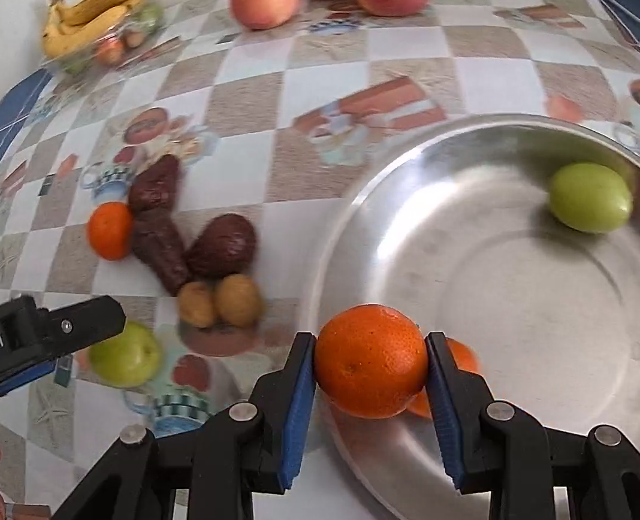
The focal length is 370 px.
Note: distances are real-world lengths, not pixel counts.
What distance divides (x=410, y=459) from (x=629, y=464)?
113 millimetres

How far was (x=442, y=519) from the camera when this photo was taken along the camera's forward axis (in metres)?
0.118

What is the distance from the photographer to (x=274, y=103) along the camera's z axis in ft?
0.845

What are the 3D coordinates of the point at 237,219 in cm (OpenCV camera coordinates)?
(-4.4, -2.1, 19.3)

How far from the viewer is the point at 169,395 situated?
18.7 centimetres

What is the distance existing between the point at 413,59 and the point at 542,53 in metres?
0.111

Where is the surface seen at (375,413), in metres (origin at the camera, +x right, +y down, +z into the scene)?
(0.016, 0.046, 0.104)

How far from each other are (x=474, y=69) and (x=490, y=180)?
0.104 metres

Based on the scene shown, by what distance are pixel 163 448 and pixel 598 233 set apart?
0.229 m

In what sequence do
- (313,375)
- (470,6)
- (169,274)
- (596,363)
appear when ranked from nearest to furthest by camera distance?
(313,375) → (596,363) → (169,274) → (470,6)

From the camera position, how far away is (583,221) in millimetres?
156

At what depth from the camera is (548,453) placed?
5.7 centimetres

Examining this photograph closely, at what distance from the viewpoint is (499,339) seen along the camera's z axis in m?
0.165

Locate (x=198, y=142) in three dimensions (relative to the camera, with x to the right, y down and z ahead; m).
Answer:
(-0.095, -0.089, 0.262)

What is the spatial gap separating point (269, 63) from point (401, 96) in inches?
4.80

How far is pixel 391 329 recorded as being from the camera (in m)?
0.104

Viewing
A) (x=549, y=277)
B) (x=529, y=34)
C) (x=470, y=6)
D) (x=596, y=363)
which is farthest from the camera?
(x=470, y=6)

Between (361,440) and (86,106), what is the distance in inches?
16.97

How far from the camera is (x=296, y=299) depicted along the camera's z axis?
7.72 inches

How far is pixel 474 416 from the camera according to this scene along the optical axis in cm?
7.4

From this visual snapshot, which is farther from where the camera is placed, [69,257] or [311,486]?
[69,257]

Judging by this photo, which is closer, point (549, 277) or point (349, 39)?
point (549, 277)
